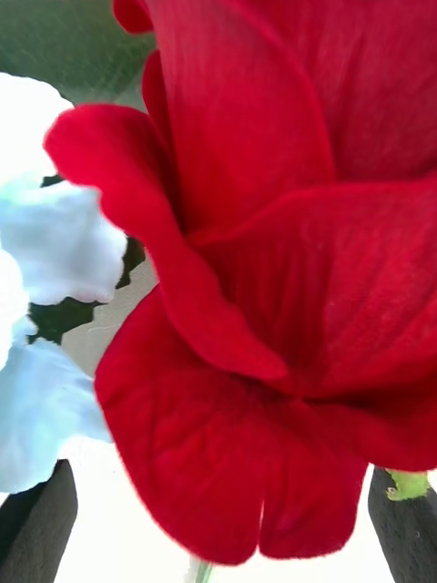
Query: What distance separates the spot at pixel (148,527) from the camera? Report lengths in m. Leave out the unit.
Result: 0.13
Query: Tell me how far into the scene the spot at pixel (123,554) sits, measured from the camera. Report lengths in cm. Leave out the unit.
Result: 13
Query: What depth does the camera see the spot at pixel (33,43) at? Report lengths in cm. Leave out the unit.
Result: 8
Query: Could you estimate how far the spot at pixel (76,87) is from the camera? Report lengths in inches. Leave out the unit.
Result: 3
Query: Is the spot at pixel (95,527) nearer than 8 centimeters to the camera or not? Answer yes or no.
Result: no
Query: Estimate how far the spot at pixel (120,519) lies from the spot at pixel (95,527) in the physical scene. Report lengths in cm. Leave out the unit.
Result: 1
